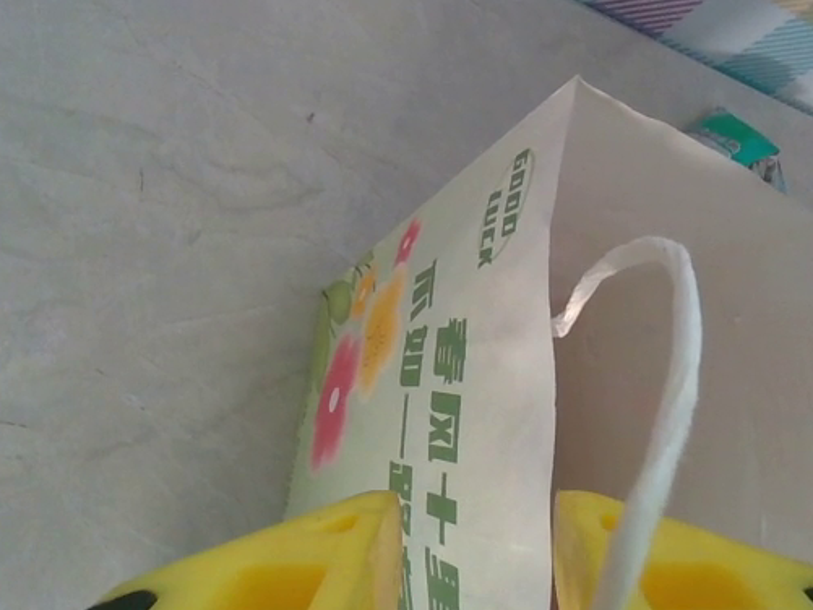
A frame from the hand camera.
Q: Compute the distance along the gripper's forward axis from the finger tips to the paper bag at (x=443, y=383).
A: Around 8.4 cm to go.
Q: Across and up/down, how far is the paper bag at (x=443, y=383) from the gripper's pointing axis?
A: It's 0.9 cm left and 3.3 cm down.
